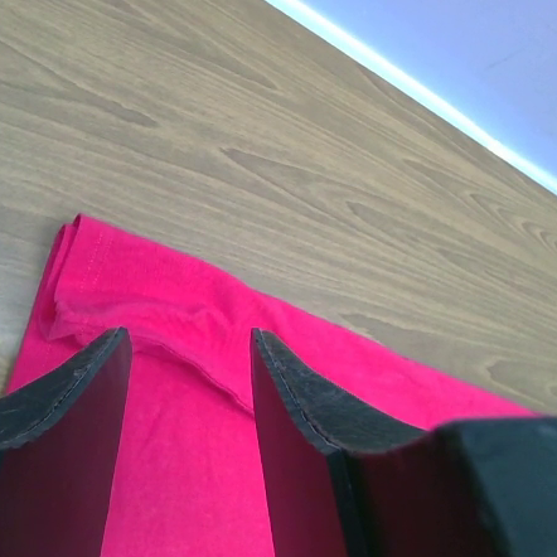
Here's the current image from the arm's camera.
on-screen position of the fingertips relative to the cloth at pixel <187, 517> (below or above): Above.
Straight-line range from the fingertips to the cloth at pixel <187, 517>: 19.4 centimeters.
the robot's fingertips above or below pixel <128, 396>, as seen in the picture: Above.
